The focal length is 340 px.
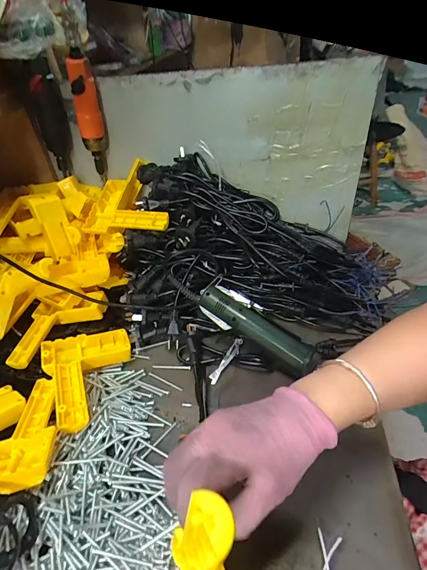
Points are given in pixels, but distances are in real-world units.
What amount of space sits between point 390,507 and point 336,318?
25.1 cm

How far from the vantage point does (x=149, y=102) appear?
1.952 feet

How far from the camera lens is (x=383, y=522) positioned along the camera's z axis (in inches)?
12.96

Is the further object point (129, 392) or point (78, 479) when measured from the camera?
point (129, 392)

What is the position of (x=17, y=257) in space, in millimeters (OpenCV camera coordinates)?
(-364, -51, 620)

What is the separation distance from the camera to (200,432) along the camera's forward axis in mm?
259

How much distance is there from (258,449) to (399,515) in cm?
21.4

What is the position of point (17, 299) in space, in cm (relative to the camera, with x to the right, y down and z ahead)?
(-30.7, 2.3, 52.4)

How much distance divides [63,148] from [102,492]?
0.581 m

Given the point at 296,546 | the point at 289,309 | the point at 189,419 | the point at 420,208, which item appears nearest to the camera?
the point at 296,546

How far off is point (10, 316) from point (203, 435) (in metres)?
0.404

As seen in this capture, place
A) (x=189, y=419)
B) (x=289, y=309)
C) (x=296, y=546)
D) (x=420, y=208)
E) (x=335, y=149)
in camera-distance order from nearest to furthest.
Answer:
(x=296, y=546) → (x=189, y=419) → (x=289, y=309) → (x=335, y=149) → (x=420, y=208)

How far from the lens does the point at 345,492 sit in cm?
35.5

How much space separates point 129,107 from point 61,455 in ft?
1.839

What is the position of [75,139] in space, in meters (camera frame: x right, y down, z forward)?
(-0.258, -0.271, 0.626)

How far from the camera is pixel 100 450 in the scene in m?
0.382

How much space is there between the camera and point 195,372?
0.464 metres

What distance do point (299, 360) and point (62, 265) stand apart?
1.316ft

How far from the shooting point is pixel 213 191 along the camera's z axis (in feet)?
1.932

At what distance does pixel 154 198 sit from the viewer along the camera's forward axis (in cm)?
60.5

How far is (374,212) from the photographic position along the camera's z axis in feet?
7.735

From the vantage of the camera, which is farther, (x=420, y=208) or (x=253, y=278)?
(x=420, y=208)

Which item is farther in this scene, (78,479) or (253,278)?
(253,278)
